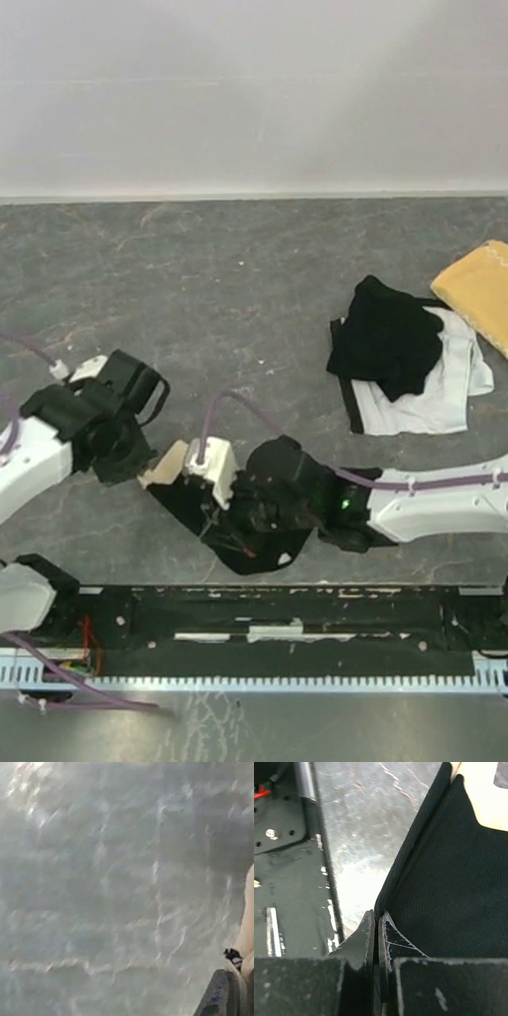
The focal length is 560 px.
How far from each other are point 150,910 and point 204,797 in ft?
0.15

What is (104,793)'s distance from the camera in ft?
0.63

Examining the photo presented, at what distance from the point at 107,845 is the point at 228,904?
4.9 centimetres

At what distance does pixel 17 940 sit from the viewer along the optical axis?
0.22 metres

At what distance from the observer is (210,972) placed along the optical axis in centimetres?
22.1

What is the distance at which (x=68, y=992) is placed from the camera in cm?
23.0

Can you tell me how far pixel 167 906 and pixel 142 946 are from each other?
0.066 feet

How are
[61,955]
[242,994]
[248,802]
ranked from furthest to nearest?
[61,955]
[248,802]
[242,994]

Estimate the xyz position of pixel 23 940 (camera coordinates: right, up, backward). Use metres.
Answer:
(-0.037, -0.019, -0.221)

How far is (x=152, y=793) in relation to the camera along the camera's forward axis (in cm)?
19.0

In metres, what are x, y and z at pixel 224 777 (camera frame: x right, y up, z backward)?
(0.033, 0.037, -0.185)

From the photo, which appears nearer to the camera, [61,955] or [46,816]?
[46,816]

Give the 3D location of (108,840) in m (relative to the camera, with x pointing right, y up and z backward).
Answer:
(-0.005, 0.017, -0.199)

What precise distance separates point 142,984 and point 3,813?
82 millimetres

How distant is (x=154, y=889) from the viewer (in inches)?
8.12

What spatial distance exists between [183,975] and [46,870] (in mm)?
66

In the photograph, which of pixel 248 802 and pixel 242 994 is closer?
pixel 242 994

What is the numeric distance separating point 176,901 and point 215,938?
0.02 meters

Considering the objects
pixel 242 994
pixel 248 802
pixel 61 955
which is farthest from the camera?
pixel 61 955

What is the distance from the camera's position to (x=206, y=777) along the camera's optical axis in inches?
7.31

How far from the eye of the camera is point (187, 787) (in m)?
0.19

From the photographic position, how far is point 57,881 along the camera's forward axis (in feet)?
0.68
